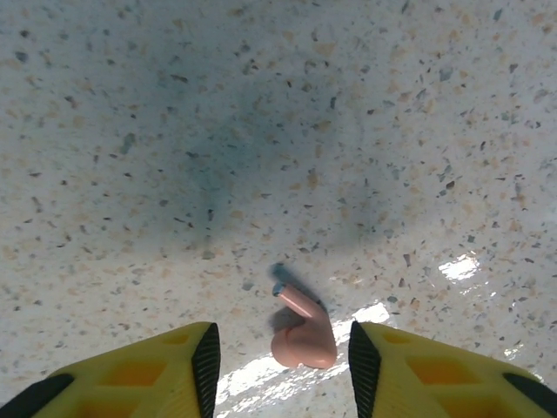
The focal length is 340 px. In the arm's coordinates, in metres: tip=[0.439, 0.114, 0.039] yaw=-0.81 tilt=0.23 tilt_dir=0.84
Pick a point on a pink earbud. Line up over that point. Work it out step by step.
Pink earbud: pixel (308, 344)
Where the gripper would land: (285, 297)
Gap right in the image ~ 0.007 m
Gap up in the image ~ -0.014 m
Image right, in the arm's axes = (cos(yaw), sin(yaw)) = (cos(-0.81), sin(-0.81)) = (0.689, -0.724)
Image up, in the arm's axes = (-sin(yaw), cos(yaw)) = (0.724, 0.689)
Move = gap right * image right + gap up * image up = 0.007 * (0.689, -0.724) + (-0.014) * (0.724, 0.689) = (-0.005, -0.015) m
Target = tip + move = (0.439, 0.114) + (-0.005, -0.015) = (0.434, 0.099) m
Distance to move = sqrt((-0.005)**2 + (-0.015)**2) = 0.016 m
Lined up already (within 0.02 m)? 0.016 < 0.02, so yes
